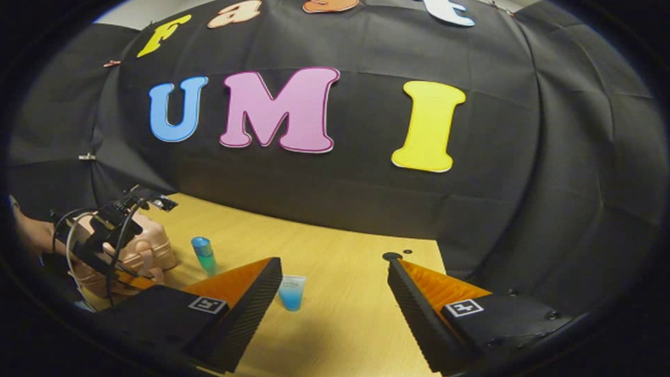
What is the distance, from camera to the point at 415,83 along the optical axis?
469 mm

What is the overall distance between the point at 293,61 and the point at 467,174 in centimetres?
63.6

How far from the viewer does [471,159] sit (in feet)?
1.681

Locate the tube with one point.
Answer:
[291, 292]

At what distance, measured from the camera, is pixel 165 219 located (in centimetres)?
58.5

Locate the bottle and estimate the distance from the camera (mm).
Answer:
(203, 254), 326 mm

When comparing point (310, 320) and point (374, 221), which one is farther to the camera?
point (374, 221)

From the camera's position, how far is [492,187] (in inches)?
20.66

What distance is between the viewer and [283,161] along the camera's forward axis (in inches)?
24.61

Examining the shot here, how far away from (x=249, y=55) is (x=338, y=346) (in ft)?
2.853

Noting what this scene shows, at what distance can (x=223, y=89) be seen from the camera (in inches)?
21.95

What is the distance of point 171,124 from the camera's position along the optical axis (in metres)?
0.645

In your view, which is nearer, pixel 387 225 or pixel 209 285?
pixel 209 285

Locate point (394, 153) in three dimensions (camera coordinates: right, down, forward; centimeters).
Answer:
(16.2, -10.8, 55.5)

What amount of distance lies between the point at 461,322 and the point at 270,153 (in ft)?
2.118

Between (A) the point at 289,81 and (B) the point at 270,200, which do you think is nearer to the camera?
(A) the point at 289,81

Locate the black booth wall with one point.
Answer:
[516,152]

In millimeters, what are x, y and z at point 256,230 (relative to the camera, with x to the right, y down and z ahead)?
(-254, 153, 639)

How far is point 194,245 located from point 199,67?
73.8cm

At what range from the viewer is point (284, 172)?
640mm
